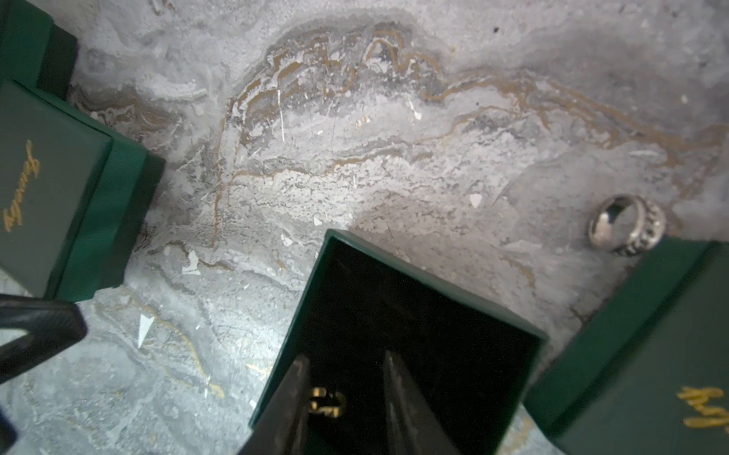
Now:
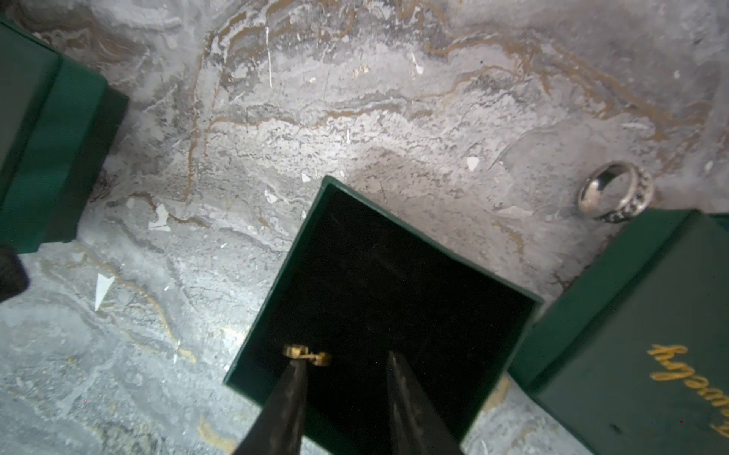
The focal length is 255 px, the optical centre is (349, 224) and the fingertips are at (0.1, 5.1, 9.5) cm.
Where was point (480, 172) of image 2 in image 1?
[484, 208]
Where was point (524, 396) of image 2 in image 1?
[545, 440]
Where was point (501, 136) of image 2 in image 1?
[503, 172]
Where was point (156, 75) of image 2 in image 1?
[187, 139]
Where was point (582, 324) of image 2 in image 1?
[601, 363]
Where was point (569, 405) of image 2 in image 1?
[591, 451]
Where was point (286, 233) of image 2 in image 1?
[301, 273]
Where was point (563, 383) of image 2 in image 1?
[584, 428]
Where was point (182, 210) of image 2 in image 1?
[210, 255]
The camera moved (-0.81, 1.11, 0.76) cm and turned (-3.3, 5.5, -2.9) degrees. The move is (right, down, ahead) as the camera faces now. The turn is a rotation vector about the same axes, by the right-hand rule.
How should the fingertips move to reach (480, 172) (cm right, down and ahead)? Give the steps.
In image 1: (484, 208)
Lens distortion: small
Corrected for the turn = (484, 208) rotated by (3.3, -5.5, 2.9) degrees = (456, 200)
Shift in y = 200 - 172 = 28 px
Pixels from centre = 200 - 224 = -24 px
Depth = (focal length · move down - pixels from centre · move ahead) / shift = (255 · 1.11 - (-24) · 0.76) / 28 = (283.05 - (-18.24)) / 28 = 301.29 / 28 = 10.8 cm
Right of the camera = (x - centre x) · depth / focal length = (480 - 349) · 10.8 / 255 = 5.5 cm
Down from the camera = (y - centre y) · depth / focal length = (172 - 224) · 10.8 / 255 = -2.2 cm
Offset = (right, down, depth) - fingertips = (5.5, -2.2, 10.8) - (0.1, 5.1, 9.5) = (5.4, -7.3, 1.3) cm
Would closing now pinch that exact spot? no
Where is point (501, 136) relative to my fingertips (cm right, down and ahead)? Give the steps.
In image 1: (503, 172)
Lens distortion: small, but non-square pixels can throw off triangulation
Estimated depth ≈ 11.6 cm
Right of the camera ≈ 6.9 cm
Down from the camera ≈ -3.8 cm
Offset = (right, down, depth) - fingertips = (6.9, -3.8, 11.6) - (0.1, 5.1, 9.5) = (6.8, -8.9, 2.1) cm
Would closing now pinch that exact spot? no
